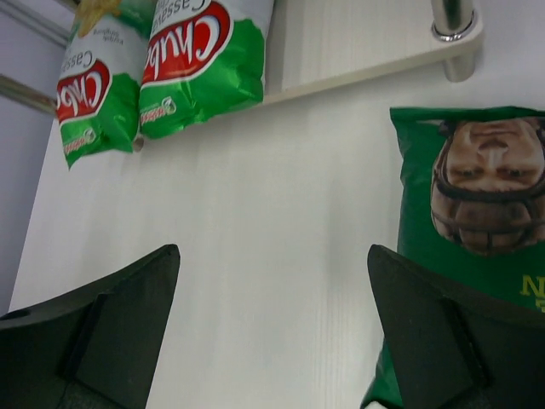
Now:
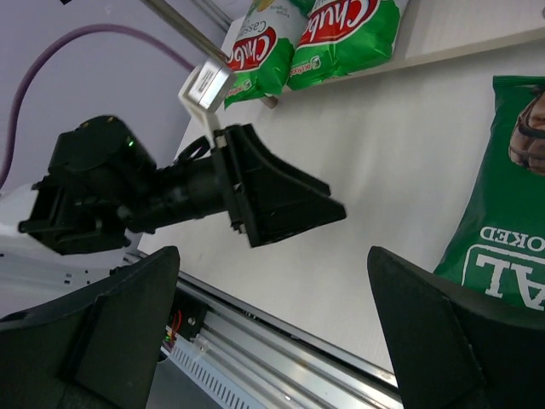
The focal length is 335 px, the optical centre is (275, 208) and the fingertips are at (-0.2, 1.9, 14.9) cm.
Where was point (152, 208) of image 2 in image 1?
out of view
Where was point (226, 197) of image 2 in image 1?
out of view
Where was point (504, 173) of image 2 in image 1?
[432, 250]
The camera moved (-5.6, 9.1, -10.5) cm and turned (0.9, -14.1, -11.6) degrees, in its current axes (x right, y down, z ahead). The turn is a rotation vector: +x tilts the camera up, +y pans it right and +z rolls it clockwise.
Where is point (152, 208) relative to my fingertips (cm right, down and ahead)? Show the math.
Match in image 1: out of view, so can't triangulate
Depth ~ 30.9 cm
Right of the camera = (x - centre x) * depth / focal length = (152 - 275) * 30.9 / 335 = -11.3 cm
Down from the camera = (y - centre y) * depth / focal length = (208 - 208) * 30.9 / 335 = 0.0 cm
From the fingertips = (right, down, depth) - fingertips = (-11.3, 0.0, 30.9) - (-0.2, 1.9, 14.9) = (-11.1, -1.9, 16.0) cm
Would closing now pinch that exact spot? no
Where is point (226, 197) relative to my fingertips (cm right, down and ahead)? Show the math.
Match in image 1: out of view, so can't triangulate
Depth ~ 27.5 cm
Right of the camera = (x - centre x) * depth / focal length = (226 - 275) * 27.5 / 335 = -4.0 cm
Down from the camera = (y - centre y) * depth / focal length = (197 - 208) * 27.5 / 335 = -0.9 cm
From the fingertips = (right, down, depth) - fingertips = (-4.0, -0.9, 27.5) - (-0.2, 1.9, 14.9) = (-3.8, -2.8, 12.6) cm
Would closing now pinch that exact spot? no
